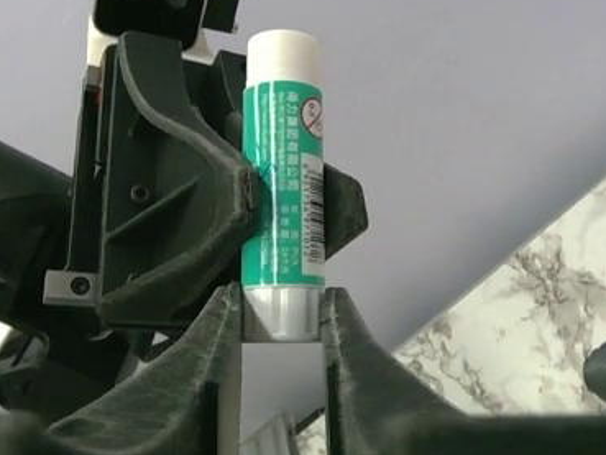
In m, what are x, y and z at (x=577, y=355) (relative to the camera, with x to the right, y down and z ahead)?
(0.253, 0.118, 0.588)

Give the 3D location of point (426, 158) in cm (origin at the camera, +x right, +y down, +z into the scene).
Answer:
(14.0, -7.8, 72.7)

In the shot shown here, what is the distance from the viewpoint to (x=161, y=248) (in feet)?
0.64

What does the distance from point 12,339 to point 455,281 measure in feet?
1.87

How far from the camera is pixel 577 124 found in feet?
2.42

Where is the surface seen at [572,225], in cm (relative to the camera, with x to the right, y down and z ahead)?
(29.8, -0.2, 70.5)

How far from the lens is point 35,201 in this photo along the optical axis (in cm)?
28.3

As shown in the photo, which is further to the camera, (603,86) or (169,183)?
(603,86)

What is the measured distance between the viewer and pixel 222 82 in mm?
226

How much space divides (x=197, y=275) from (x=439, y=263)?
0.65 m

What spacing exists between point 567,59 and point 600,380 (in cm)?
37.6

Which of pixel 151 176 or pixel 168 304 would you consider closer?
pixel 168 304

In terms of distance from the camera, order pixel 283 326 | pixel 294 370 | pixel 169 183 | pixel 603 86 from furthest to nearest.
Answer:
pixel 294 370 > pixel 603 86 > pixel 169 183 > pixel 283 326

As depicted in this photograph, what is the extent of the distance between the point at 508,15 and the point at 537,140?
5.92 inches

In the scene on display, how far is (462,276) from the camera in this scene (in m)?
0.80

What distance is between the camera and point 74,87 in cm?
64.0

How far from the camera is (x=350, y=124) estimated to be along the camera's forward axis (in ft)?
2.29

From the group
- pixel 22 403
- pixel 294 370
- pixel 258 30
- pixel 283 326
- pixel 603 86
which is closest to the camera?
pixel 283 326

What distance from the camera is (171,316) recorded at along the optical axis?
0.20m

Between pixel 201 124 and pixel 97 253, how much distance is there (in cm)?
6.4

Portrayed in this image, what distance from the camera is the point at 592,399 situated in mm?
547

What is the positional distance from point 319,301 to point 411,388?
54 mm

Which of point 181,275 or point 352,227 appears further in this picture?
point 181,275
